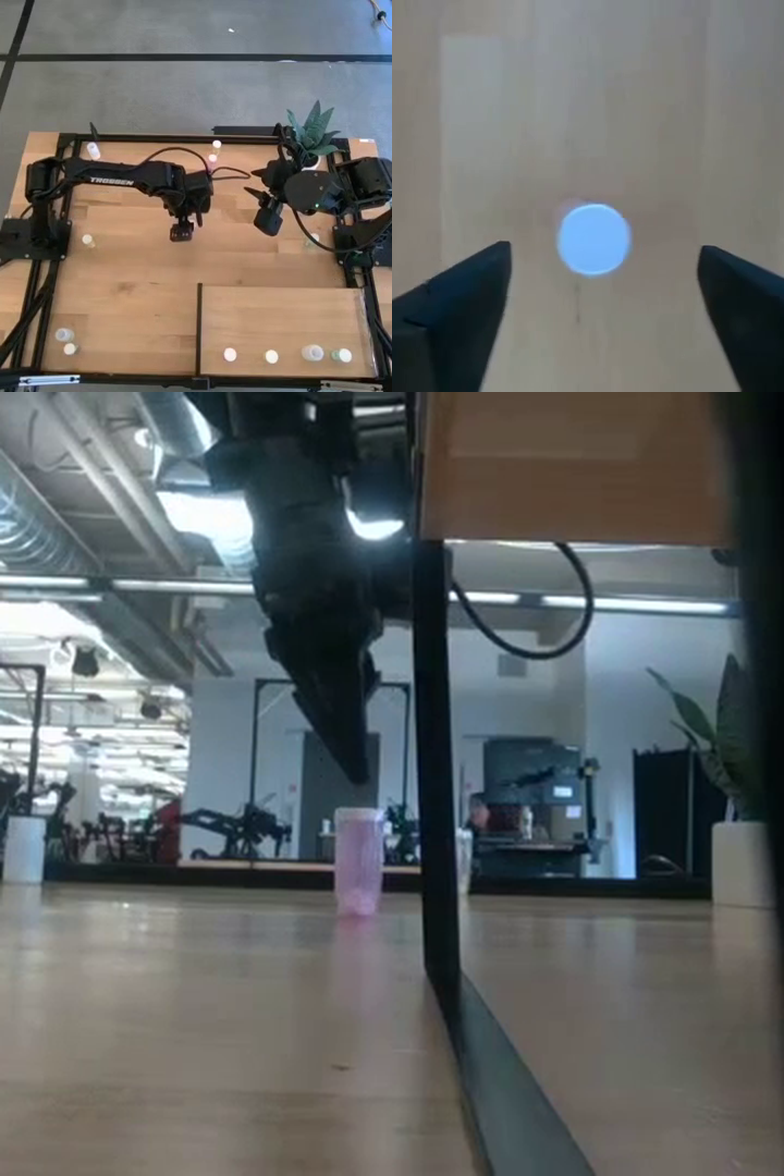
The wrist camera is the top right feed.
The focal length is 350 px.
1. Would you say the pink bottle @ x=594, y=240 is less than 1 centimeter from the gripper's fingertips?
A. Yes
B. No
B
